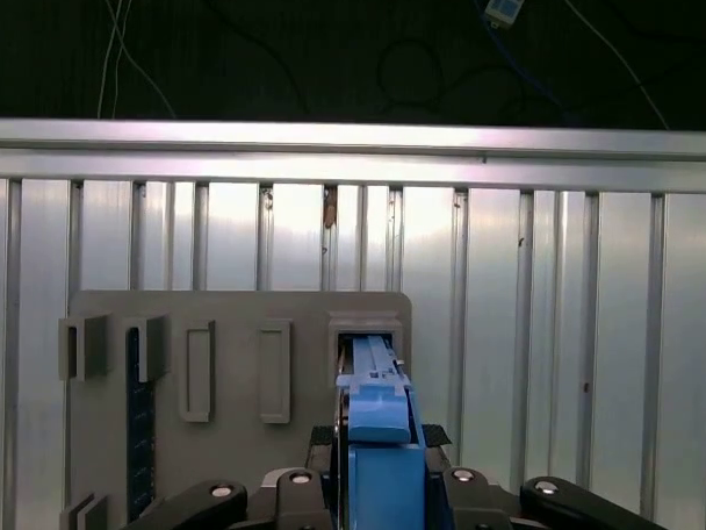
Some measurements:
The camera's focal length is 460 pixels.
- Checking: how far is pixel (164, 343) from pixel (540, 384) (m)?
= 0.23
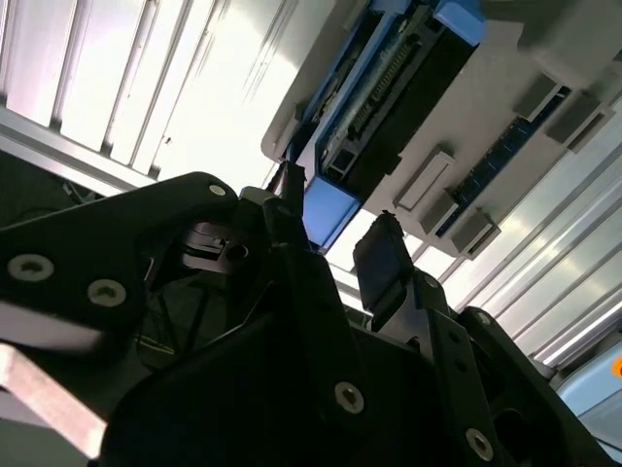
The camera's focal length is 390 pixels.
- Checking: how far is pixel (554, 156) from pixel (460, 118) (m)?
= 0.09
